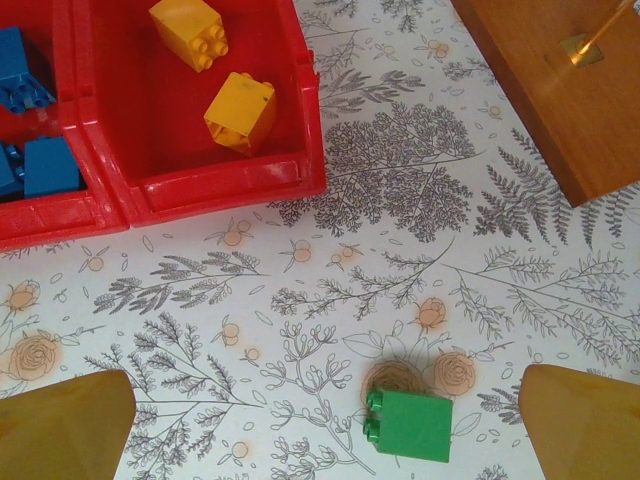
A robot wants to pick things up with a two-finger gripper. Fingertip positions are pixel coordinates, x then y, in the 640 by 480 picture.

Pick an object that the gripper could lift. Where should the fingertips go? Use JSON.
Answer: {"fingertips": [[395, 467], [405, 369]]}

